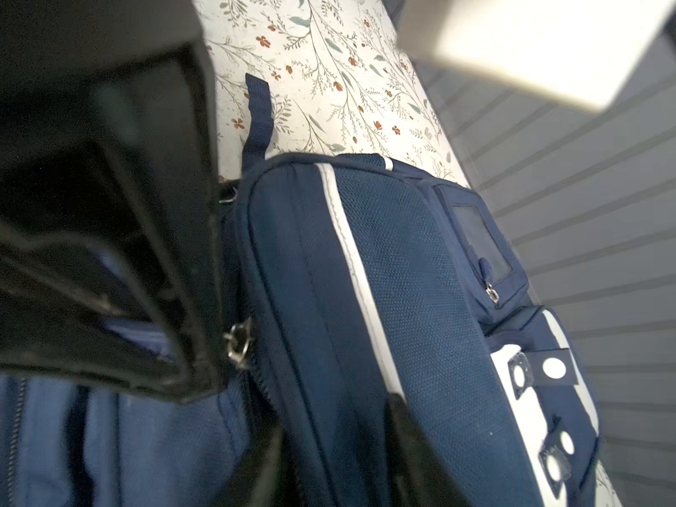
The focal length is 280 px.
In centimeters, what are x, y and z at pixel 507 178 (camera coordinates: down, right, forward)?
(-12.7, 30.7, 50.7)

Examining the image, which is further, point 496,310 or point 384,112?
point 384,112

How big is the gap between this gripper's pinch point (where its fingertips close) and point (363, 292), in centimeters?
3.9

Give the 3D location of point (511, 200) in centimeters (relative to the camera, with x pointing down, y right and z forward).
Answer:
(-9.2, 31.5, 51.0)

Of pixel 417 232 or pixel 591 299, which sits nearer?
pixel 417 232

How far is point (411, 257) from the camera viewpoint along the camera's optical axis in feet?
0.45

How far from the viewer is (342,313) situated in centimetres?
10.5

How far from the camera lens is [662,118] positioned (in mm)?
354

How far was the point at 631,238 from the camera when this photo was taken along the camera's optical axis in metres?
0.40

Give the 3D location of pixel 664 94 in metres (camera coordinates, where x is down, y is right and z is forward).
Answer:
(-0.188, 0.415, 0.349)

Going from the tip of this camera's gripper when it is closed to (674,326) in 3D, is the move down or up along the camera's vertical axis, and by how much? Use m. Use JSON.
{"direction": "down", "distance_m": 0.046}

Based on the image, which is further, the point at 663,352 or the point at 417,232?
the point at 663,352

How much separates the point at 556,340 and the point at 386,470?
276 millimetres

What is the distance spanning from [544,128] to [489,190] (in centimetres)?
12.3

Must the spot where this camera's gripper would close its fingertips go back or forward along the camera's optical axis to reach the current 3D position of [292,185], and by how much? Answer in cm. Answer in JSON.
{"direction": "forward", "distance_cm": 1.9}

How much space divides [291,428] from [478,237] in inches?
9.87

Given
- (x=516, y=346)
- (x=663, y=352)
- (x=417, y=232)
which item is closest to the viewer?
(x=417, y=232)

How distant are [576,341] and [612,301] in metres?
0.09

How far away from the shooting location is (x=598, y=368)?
0.47 m

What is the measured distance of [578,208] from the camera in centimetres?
43.9

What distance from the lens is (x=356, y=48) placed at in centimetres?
44.5

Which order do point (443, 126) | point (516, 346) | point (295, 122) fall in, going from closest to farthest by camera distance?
point (516, 346), point (295, 122), point (443, 126)

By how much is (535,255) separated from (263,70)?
20.13 inches

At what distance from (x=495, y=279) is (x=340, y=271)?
21.1cm

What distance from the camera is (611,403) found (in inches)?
18.23

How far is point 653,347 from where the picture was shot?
40.9 cm

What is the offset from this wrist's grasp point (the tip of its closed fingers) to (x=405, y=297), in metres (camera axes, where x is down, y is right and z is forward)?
(-0.030, 0.029, 0.028)
